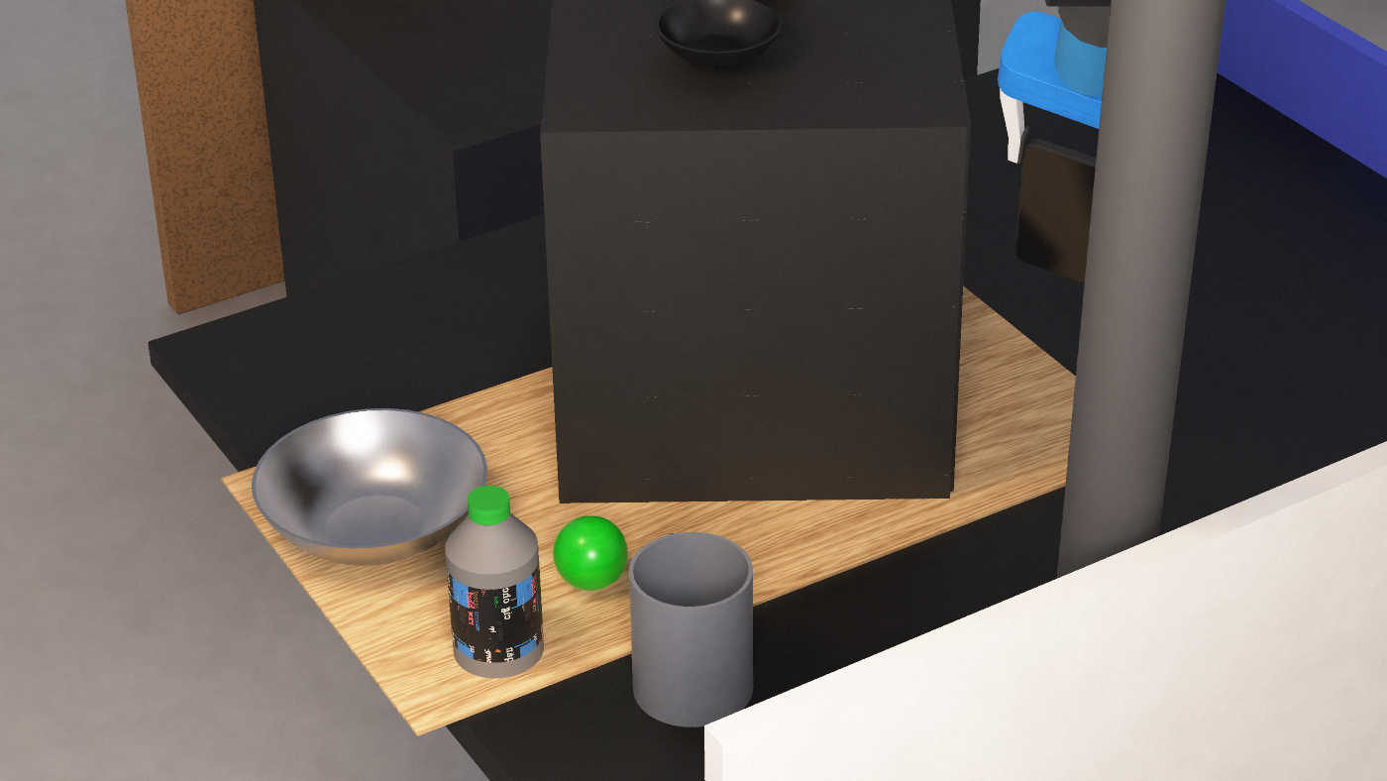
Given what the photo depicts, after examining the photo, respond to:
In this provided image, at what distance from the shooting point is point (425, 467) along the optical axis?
2.293 meters

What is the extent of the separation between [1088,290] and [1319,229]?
94.9 cm

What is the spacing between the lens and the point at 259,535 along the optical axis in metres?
3.645

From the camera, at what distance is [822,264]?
84.86 inches

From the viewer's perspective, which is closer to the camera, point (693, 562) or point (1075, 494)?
point (1075, 494)

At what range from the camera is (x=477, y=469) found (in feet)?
7.383

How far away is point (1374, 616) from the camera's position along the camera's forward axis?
1.943 meters

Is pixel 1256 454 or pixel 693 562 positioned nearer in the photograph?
pixel 693 562

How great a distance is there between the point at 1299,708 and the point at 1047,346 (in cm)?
57.9

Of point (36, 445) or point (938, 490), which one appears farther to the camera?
point (36, 445)

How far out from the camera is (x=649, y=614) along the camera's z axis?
2.022 meters

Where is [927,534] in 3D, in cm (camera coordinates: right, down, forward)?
(18.2, 11.2, 224.3)

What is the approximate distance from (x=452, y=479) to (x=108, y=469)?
5.240 feet

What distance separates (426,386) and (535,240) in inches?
9.57

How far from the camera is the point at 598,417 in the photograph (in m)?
2.235

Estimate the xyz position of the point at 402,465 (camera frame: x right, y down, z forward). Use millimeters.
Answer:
(-231, 59, 2299)

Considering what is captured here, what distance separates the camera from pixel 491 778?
2056mm

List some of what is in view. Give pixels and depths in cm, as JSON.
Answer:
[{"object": "mug", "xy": [692, 643], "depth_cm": 202.3}, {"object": "bowl", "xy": [369, 485], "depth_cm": 229.6}]
